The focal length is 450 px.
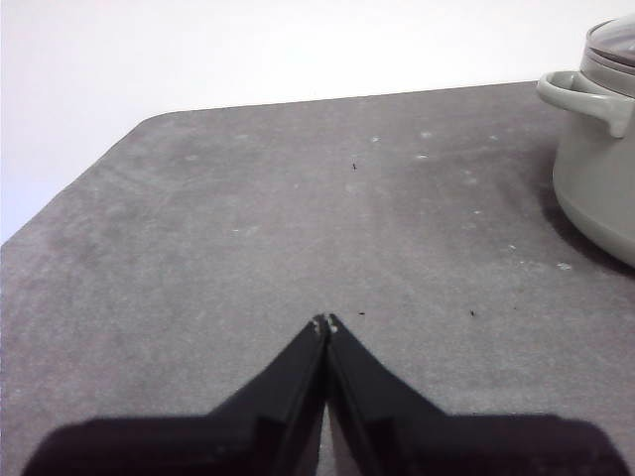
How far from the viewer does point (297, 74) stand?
29.28 inches

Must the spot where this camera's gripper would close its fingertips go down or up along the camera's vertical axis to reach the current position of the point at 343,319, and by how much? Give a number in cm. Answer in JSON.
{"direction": "down", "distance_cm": 2.9}

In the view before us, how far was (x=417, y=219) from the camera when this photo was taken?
0.407 m

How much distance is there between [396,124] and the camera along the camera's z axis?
2.043 feet

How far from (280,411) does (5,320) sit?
357 mm

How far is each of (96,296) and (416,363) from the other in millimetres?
254

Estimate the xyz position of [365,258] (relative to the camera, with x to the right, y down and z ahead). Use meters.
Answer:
(0.033, 0.016, 0.364)

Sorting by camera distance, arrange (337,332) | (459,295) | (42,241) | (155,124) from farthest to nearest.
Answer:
1. (155,124)
2. (42,241)
3. (459,295)
4. (337,332)

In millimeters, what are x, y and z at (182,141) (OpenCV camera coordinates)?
(-208, -142, 659)

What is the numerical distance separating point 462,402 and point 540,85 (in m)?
0.213

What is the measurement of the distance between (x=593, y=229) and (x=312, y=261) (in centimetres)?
20.9

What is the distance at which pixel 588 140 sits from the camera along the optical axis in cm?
31.0

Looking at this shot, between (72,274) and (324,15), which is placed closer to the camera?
(72,274)

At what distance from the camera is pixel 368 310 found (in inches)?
12.32

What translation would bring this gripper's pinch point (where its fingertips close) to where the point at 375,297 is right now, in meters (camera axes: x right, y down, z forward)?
(0.037, 0.015, 0.192)

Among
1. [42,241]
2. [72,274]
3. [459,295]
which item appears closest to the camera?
[459,295]

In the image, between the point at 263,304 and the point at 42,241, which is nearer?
the point at 263,304

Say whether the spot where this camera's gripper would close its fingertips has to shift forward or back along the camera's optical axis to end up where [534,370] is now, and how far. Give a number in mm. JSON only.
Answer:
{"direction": "forward", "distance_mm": 125}

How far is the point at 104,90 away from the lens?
2.469 feet

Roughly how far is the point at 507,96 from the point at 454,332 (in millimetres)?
508

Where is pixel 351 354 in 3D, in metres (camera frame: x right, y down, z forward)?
(0.006, 0.027, 0.103)

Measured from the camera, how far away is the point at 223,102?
2.514ft

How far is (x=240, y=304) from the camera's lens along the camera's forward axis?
1.089 feet

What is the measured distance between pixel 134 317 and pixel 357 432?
0.293 m

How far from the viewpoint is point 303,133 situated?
2.077 feet

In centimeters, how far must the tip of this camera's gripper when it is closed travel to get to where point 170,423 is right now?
7.9

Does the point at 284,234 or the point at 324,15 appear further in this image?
the point at 324,15
